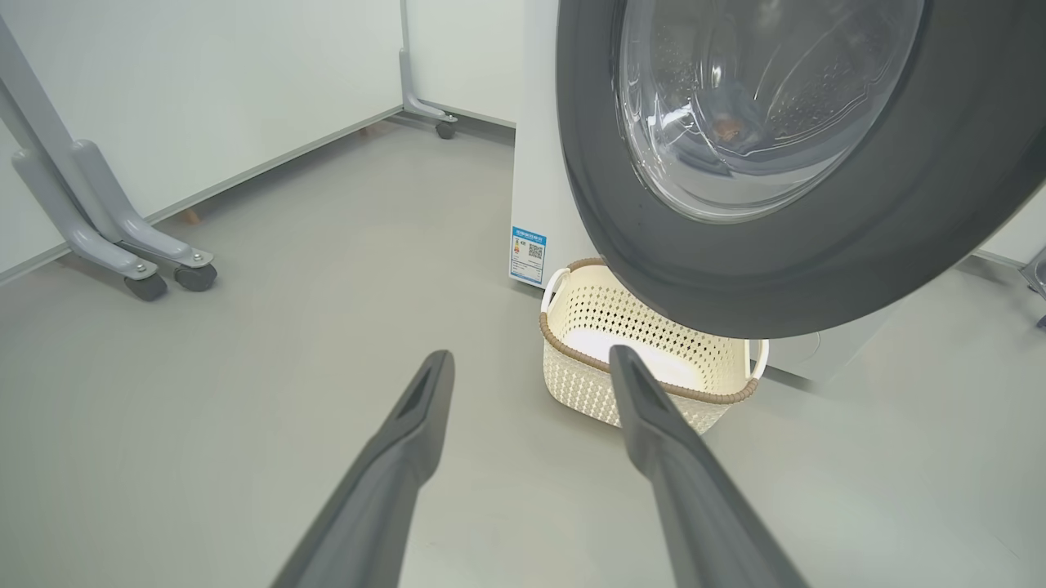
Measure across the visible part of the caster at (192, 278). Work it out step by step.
Physical size: about 6.7 cm
Opposite edges: (175, 279), (215, 277)
Apparent size = sqrt((215 - 175)^2 + (279 - 277)^2) = 40 px
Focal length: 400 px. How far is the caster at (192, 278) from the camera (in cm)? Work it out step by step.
Distance = focal length * physical size / apparent size = 400 * 6.7 / 40 = 67.0 cm
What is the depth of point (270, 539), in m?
0.421
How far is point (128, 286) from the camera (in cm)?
66.9
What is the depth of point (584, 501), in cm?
48.2
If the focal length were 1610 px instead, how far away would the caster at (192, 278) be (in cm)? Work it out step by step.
Distance = focal length * physical size / apparent size = 1610 * 6.7 / 40 = 269.7 cm
